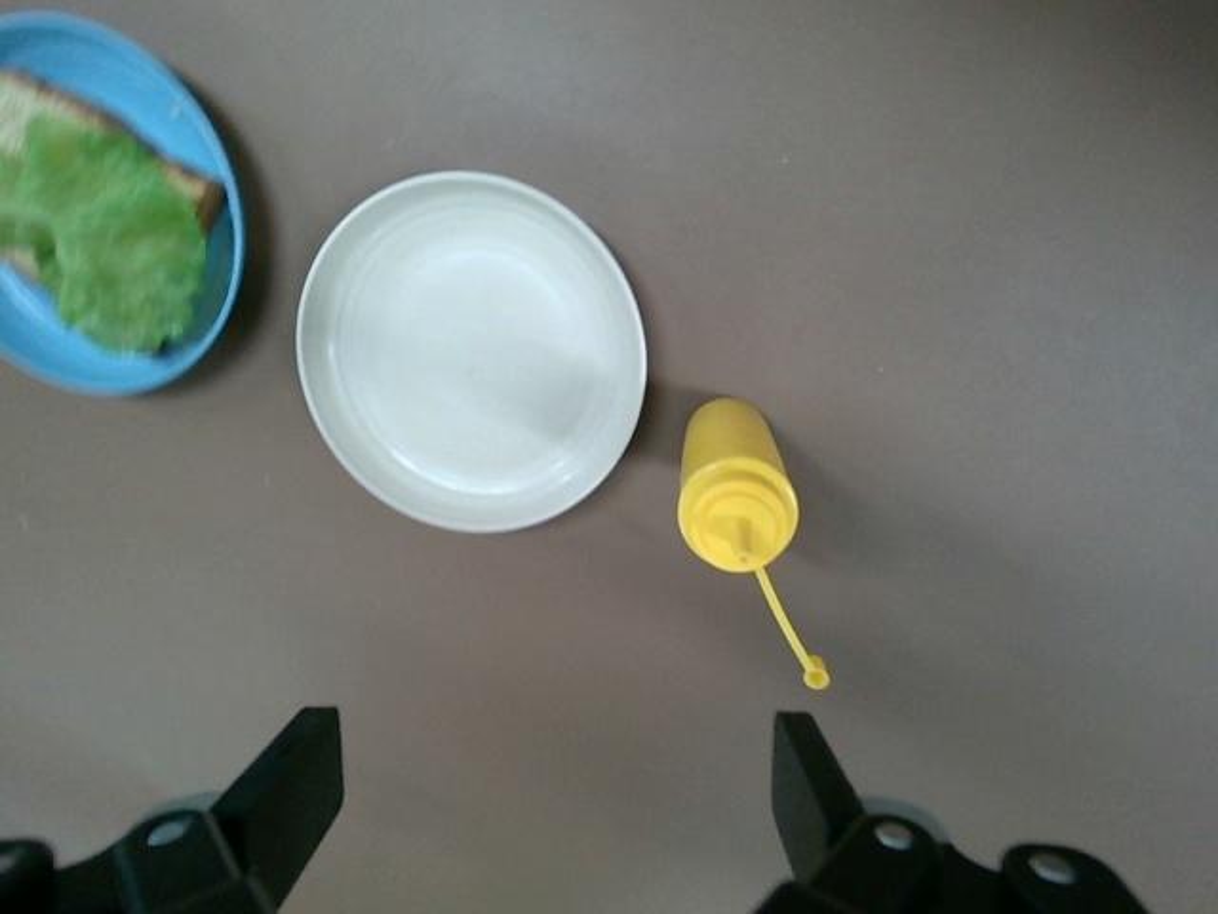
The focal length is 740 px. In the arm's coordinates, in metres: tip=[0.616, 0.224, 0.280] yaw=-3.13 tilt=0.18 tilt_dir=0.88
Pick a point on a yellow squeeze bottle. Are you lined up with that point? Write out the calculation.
Yellow squeeze bottle: pixel (737, 505)
Where the gripper would land: (648, 441)
Gap right in the picture: about 0.043 m
Gap up in the picture: about 0.012 m, ignoring height (the point only appears below the landing spot because of the viewpoint)
Picture right, in the arm's axes = (cos(yaw), sin(yaw)) = (cos(-3.13), sin(-3.13)) = (-1.000, -0.012)
Picture up, in the arm's axes = (-sin(yaw), cos(yaw)) = (0.012, -1.000)
Move = gap right * picture right + gap up * picture up = 0.043 * (-1.000, -0.012) + 0.012 * (0.012, -1.000) = (-0.043, -0.013) m
Target = tip + move = (0.616, 0.224) + (-0.043, -0.013) = (0.573, 0.211) m
Distance to move = sqrt((-0.043)^2 + (-0.013)^2) = 0.045 m
Lined up (within 0.02 m)? 0.045 >= 0.02, so no
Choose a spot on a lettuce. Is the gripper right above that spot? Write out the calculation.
Lettuce: pixel (117, 238)
Where the gripper would land: (648, 441)
Gap right in the picture: about -0.286 m
Gap up in the picture: about 0.116 m
Picture right, in the arm's axes = (cos(yaw), sin(yaw)) = (cos(-3.13), sin(-3.13)) = (-1.000, -0.012)
Picture up, in the arm's axes = (-sin(yaw), cos(yaw)) = (0.012, -1.000)
Move = gap right * picture right + gap up * picture up = -0.286 * (-1.000, -0.012) + 0.116 * (0.012, -1.000) = (0.287, -0.113) m
Target = tip + move = (0.616, 0.224) + (0.287, -0.113) = (0.903, 0.111) m
Distance to move = sqrt(0.287^2 + (-0.113)^2) = 0.308 m
Lined up (within 0.02 m)? 0.308 >= 0.02, so no
